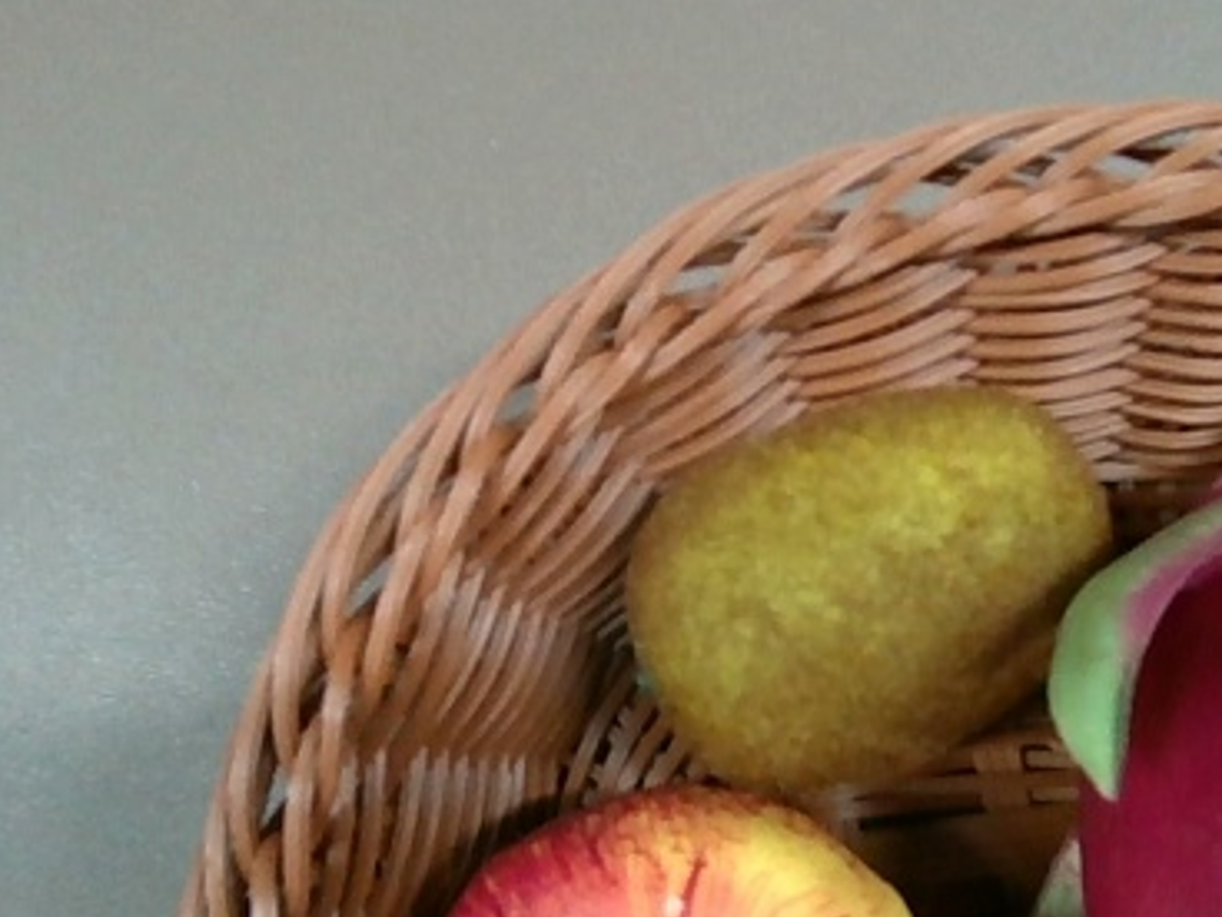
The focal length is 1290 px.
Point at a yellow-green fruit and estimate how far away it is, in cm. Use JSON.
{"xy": [848, 586], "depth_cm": 16.1}
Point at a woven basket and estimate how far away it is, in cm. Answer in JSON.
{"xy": [1167, 274], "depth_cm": 18.1}
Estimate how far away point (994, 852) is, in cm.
21.7
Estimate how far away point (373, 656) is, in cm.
15.4
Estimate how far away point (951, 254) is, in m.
0.168
